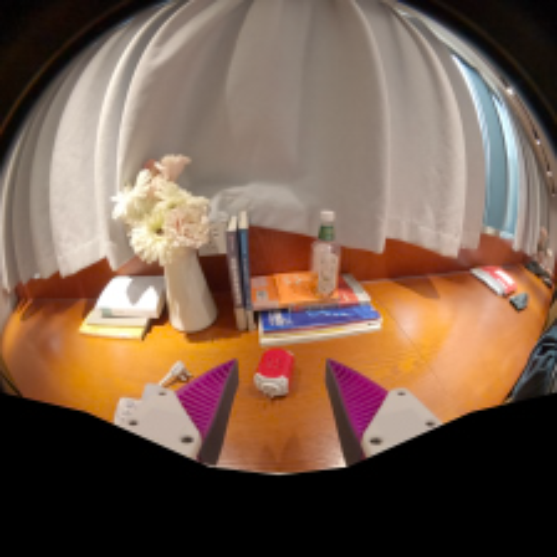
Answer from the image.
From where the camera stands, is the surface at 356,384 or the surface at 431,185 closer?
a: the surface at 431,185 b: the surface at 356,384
b: the surface at 356,384
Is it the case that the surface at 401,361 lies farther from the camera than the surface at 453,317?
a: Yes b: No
b: No
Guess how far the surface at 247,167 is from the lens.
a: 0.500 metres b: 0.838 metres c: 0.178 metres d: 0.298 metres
a: 0.500 metres
